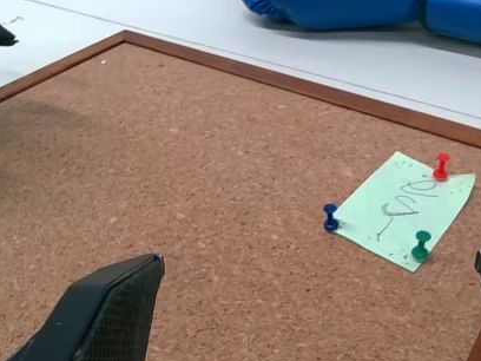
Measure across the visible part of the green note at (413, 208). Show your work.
Physical span: about 5.1 cm
Endpoints: (364, 181), (448, 227)
Span in pixels = sqrt((448 - 364)^2 + (227 - 181)^2) = 96 px
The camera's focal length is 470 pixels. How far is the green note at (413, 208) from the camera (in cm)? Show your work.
Distance from the camera = focal length * physical span / span in pixels = 470 * 5.1 / 96 = 25.0 cm
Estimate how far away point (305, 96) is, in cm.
33.1
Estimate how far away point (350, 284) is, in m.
0.210
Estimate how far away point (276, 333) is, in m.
0.193
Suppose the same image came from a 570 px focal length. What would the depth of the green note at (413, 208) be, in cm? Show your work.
Distance from the camera = focal length * physical span / span in pixels = 570 * 5.1 / 96 = 30.3 cm
